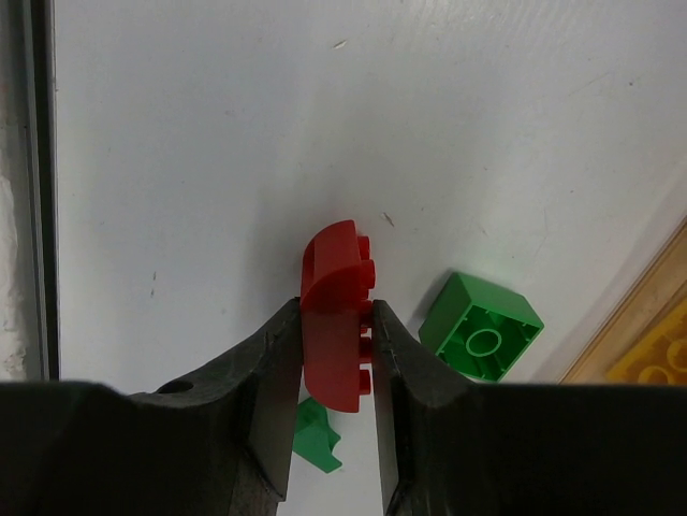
Question: Range to the point at (553, 59)?
(A) 128 millimeters (B) 229 millimeters
Answer: A

Question: Could you check which is nearer to the camera, the point at (492, 42) or the point at (251, 305)?
(A) the point at (251, 305) (B) the point at (492, 42)
Answer: B

Question: does the point at (564, 166) sit further than 200 millimeters away from the lens
(A) Yes (B) No
Answer: B

Question: The point at (382, 110) and the point at (123, 270): which of them is farther from the lens?
(A) the point at (123, 270) (B) the point at (382, 110)
Answer: A

Question: What's the distance to the point at (256, 474) from the camera position?
(A) 106 millimeters (B) 38 millimeters (C) 53 millimeters (D) 75 millimeters
Answer: D

Question: Between the point at (492, 42) and the point at (564, 166), how far is it?
(A) 50 millimeters (B) 26 millimeters
Answer: A

